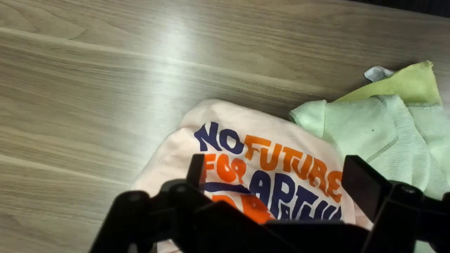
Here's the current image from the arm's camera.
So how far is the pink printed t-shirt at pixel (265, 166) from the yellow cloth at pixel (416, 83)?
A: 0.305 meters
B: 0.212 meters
B
